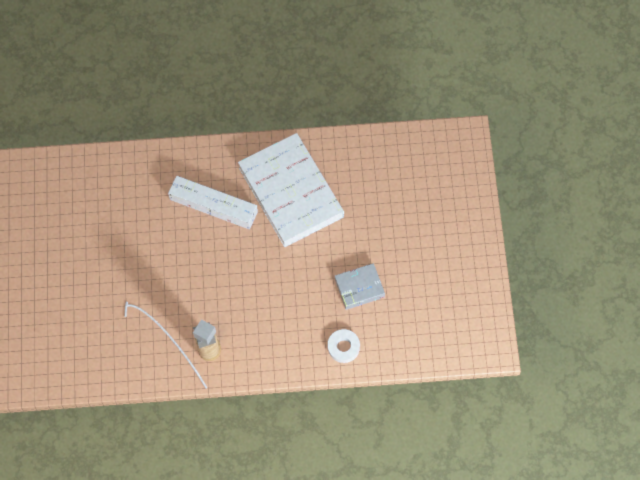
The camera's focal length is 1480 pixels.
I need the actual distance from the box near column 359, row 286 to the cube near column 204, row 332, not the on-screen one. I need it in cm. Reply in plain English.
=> The distance of the box near column 359, row 286 from the cube near column 204, row 332 is about 38 centimeters.
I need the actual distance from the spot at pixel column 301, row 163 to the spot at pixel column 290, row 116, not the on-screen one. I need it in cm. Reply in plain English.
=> The distance of the spot at pixel column 301, row 163 from the spot at pixel column 290, row 116 is about 107 centimeters.
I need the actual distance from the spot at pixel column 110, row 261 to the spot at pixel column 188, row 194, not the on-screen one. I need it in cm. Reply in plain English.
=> The distance of the spot at pixel column 110, row 261 from the spot at pixel column 188, row 194 is about 22 centimeters.
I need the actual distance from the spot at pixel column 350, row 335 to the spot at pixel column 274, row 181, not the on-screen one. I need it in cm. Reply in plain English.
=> The distance of the spot at pixel column 350, row 335 from the spot at pixel column 274, row 181 is about 39 centimeters.
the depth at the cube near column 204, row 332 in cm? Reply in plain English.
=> The distance between the lens and the cube near column 204, row 332 is 299 centimeters.
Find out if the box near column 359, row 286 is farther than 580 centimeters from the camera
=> no
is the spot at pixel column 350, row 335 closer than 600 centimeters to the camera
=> yes
